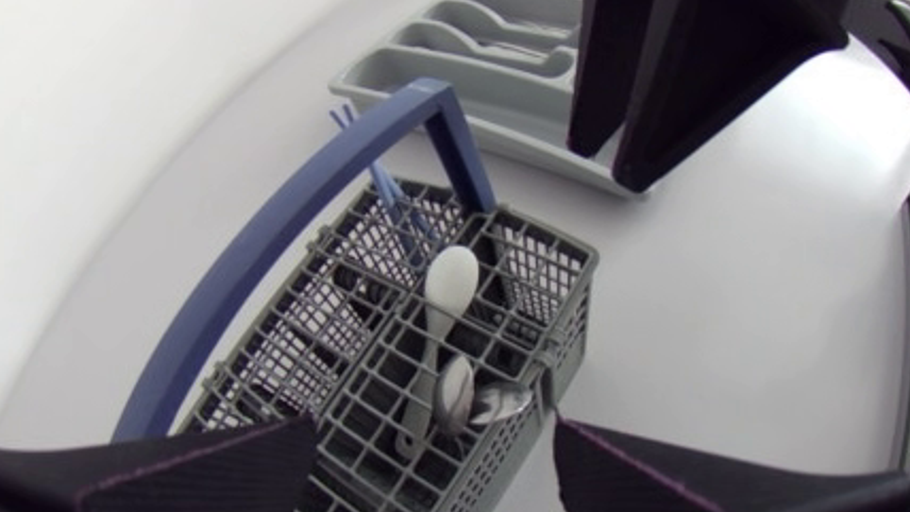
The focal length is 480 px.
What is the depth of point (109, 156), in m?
0.513
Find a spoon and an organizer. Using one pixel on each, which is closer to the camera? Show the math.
Spoon: pixel (453, 268), depth ≈ 23.2 cm
Organizer: pixel (392, 510), depth ≈ 19.5 cm
Depths: 19.5 < 23.2
Closer: organizer
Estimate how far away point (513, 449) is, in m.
0.259
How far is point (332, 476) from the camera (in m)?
0.209
